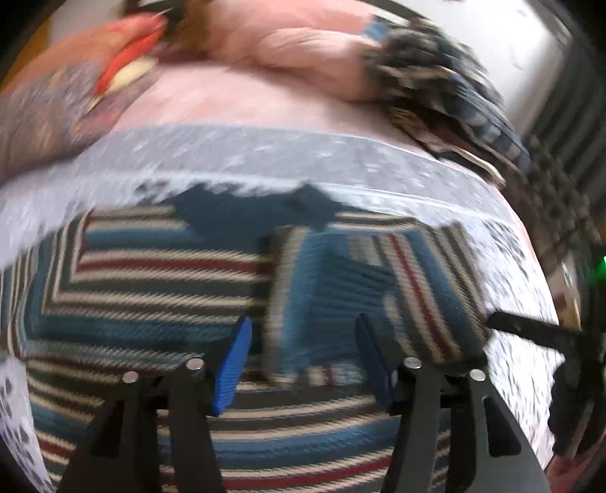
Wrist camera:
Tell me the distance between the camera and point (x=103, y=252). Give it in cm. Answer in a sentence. That's 17.5 centimeters.
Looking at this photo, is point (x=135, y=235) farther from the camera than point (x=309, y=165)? no
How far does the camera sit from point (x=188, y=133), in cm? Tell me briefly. Looks like 31.4 centimeters.
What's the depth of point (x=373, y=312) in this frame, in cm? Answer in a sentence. It's 21.0 centimeters away.
